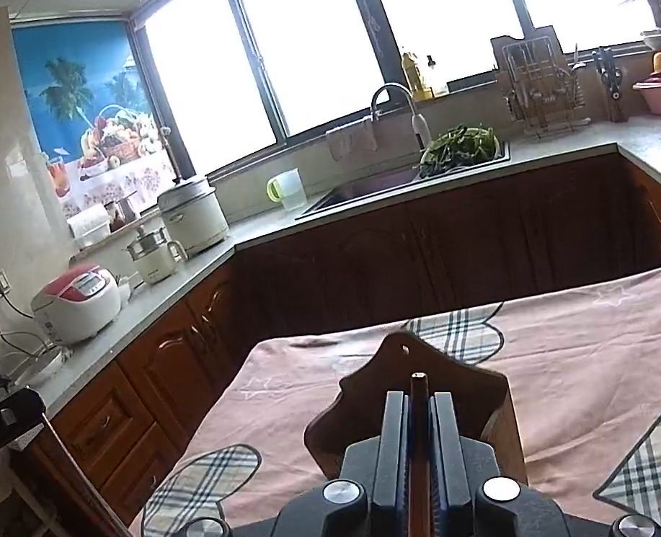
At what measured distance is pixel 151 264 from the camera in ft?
5.46

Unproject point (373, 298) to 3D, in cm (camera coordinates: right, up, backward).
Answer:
(15.8, -10.8, -162.3)

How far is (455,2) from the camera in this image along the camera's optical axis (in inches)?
68.31

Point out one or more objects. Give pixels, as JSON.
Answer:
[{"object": "wooden utensil holder", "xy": [404, 368]}]

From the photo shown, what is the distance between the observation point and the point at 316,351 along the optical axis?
742 mm

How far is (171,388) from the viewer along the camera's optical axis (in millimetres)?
1321

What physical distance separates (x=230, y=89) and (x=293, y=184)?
0.83 meters

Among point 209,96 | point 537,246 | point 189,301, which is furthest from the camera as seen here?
point 209,96

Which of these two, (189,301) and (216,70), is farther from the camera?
(216,70)

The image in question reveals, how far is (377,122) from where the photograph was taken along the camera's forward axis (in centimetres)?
187.7

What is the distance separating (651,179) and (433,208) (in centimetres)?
70.2

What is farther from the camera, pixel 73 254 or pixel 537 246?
pixel 73 254

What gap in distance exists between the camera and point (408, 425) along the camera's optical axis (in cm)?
10.7

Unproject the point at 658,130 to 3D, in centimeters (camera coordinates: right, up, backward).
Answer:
(98.8, 45.2, -105.2)

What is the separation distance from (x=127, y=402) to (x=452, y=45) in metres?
1.93

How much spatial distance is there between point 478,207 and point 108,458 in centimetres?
134.0

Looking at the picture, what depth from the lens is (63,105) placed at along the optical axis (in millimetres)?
1807

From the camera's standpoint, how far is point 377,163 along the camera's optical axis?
194.6 cm
